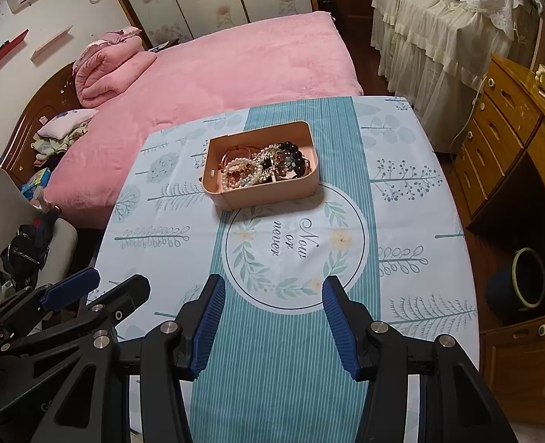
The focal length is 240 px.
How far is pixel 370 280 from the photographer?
27.4cm

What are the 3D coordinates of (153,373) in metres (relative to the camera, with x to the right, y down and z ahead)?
(-0.036, 0.046, 0.054)

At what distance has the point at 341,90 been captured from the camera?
2.197 feet

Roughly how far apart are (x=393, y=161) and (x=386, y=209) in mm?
98

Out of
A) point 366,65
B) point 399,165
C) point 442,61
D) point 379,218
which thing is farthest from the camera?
point 366,65

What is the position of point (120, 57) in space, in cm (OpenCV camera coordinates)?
(-118.0, -128.0, 123.9)

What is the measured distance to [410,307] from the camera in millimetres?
245

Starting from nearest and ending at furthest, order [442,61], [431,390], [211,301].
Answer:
[431,390], [211,301], [442,61]

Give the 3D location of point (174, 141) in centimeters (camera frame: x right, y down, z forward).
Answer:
(-23.7, -19.2, 51.7)

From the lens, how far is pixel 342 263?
0.294 m

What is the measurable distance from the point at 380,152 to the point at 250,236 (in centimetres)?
26.0

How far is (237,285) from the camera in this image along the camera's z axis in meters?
0.312

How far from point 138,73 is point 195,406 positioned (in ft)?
6.845

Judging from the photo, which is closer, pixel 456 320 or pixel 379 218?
pixel 456 320

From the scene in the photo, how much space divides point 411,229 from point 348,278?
0.117 metres

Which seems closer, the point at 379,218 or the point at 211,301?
the point at 211,301

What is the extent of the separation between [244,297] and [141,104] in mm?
1224

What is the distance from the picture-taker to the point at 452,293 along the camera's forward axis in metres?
0.235

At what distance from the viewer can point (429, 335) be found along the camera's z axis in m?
0.220

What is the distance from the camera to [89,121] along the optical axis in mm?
1224

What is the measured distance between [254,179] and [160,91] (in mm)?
1089

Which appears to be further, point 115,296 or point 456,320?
point 456,320

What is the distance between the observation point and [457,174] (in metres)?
0.954
